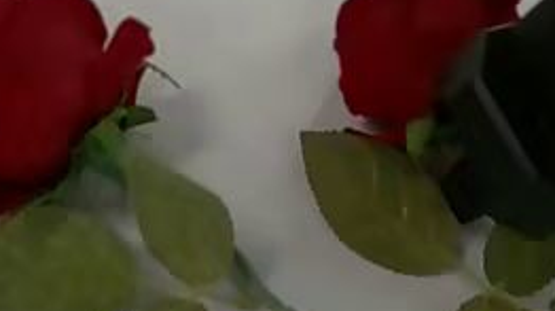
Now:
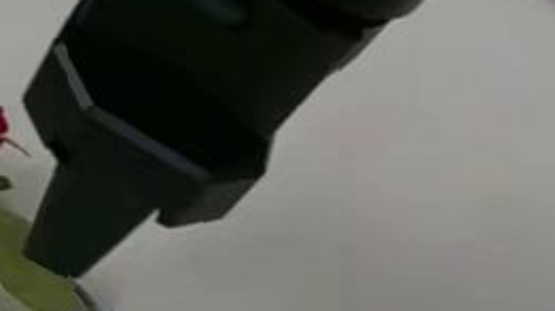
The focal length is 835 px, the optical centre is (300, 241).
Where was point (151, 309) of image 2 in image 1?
[315, 277]
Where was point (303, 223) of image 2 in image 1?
hidden
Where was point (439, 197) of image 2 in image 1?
out of view
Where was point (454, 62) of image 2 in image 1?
out of view
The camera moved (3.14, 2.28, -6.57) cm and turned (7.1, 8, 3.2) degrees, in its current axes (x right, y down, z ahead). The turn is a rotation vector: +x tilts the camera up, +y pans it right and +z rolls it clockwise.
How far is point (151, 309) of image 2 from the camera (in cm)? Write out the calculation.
Same point in image 1: (315, 277)
Lens distortion: small
With the camera's turn undone = (315, 277) rotated by (-7.1, -8, -3.2) degrees = (202, 385)
Shift in y = 385 - 309 = 76 px
Pixels from centre = 385 - 241 = 144 px
Depth = (focal length * move down - pixels from centre * move ahead) / shift = (835 * 2.28 - 144 * (-6.57)) / 76 = (1903.8 - (-946.08)) / 76 = 2849.88 / 76 = 37.5 cm
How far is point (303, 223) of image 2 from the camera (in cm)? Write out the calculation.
Same point in image 1: hidden, so can't triangulate
Depth ≈ 42.9 cm
